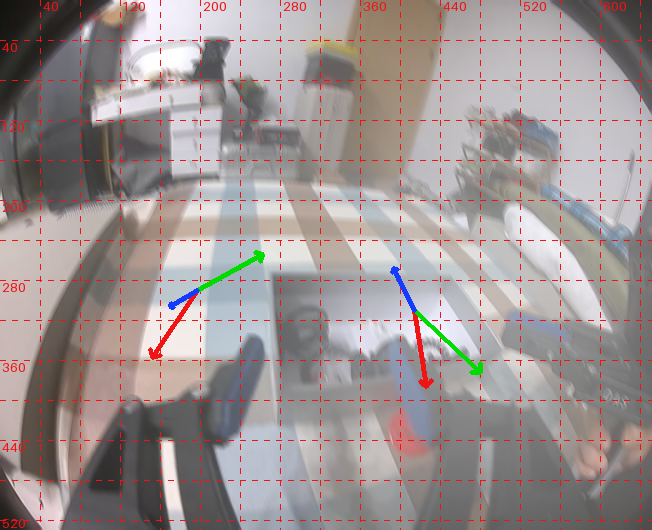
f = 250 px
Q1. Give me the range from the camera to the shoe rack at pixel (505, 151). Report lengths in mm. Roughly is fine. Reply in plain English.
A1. Maybe 1039 mm.

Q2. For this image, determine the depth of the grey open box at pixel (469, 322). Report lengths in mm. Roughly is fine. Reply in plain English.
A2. That's 208 mm.

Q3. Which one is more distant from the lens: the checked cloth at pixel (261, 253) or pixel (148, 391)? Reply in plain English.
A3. The checked cloth at pixel (261, 253) is deeper.

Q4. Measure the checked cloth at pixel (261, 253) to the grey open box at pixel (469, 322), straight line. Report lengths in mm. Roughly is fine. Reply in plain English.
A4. Around 252 mm.

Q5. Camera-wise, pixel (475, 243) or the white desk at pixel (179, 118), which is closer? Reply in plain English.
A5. That's pixel (475, 243).

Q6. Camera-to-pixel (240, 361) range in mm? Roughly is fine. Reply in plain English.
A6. It's roughly 88 mm from the lens.

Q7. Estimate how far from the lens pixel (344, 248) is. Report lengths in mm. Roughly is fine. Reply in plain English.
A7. I'd say 356 mm.

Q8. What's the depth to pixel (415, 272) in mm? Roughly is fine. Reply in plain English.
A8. The depth is 344 mm.

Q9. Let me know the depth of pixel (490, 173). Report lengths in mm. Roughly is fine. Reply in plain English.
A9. About 1273 mm from the camera.

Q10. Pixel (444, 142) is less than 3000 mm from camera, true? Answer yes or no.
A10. yes

